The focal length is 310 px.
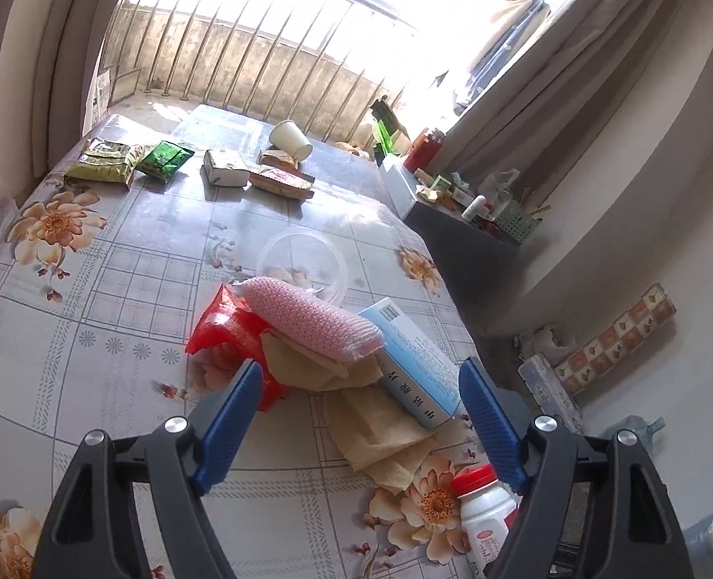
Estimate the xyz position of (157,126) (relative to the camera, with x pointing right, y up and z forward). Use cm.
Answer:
(-101.2, 81.5, 118.2)

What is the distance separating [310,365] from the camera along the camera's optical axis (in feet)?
0.69

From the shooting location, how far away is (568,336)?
1.44 m

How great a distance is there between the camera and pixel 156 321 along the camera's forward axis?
213 mm

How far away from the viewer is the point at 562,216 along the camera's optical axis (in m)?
1.08

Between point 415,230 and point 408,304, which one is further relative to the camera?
point 415,230

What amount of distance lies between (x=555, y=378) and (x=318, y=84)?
2.14 m

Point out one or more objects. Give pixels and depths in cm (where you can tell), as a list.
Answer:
- red wrapper (224,326): 20.1 cm
- cluttered dark side table (467,215): 98.5 cm
- paper cup (292,139): 59.0 cm
- clear plastic cup (305,260)
- tissue pack (226,169): 35.4 cm
- light blue box (416,361): 27.8 cm

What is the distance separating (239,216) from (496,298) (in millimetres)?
1262

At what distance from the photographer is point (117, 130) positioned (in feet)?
1.10

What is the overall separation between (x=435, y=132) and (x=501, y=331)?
0.95 meters

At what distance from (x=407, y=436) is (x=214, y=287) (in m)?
0.22

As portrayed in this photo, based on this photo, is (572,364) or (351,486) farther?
(572,364)

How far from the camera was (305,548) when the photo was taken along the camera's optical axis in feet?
0.51

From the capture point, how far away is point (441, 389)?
0.877ft

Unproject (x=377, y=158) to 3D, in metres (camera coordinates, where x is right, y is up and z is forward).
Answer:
(0.092, 0.577, 1.292)

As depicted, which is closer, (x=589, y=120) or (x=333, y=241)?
(x=333, y=241)

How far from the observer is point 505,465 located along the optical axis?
0.230 feet
